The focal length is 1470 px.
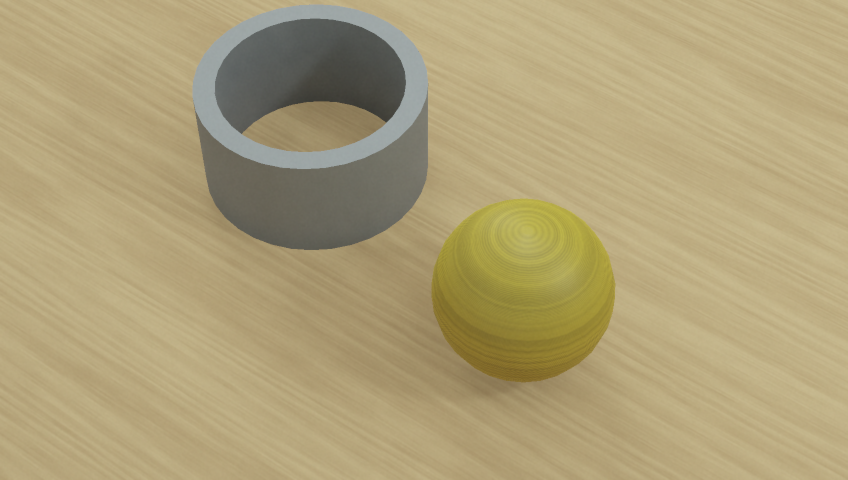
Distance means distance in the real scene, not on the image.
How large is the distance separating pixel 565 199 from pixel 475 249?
0.350 feet

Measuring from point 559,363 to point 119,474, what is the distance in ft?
0.53

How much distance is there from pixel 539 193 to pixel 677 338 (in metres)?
0.09

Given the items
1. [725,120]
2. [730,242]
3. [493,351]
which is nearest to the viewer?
[493,351]

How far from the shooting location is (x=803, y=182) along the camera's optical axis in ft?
2.01

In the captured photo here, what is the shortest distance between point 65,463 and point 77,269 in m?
0.09

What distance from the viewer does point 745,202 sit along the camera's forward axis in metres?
0.61

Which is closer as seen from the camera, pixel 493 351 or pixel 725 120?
pixel 493 351

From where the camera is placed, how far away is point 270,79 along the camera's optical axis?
62.6 cm

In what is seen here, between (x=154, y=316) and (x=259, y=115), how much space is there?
0.11 meters

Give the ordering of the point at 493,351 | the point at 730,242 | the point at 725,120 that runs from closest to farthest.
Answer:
the point at 493,351, the point at 730,242, the point at 725,120

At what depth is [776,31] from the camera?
0.67 m

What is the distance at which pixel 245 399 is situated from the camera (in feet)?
1.78

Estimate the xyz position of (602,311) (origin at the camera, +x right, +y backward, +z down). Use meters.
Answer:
(0.063, -0.516, 0.025)

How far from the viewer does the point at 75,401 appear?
54.4 centimetres

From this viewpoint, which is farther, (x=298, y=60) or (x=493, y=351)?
(x=298, y=60)

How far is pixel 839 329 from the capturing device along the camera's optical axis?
56.4 centimetres

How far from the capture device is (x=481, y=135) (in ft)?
2.07

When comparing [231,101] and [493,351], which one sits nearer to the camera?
[493,351]

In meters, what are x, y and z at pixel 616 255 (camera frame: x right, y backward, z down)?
(0.077, -0.588, 0.006)

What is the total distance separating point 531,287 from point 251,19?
0.609ft

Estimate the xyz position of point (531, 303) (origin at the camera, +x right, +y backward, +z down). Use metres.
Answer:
(0.037, -0.501, 0.022)

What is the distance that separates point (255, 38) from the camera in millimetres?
604
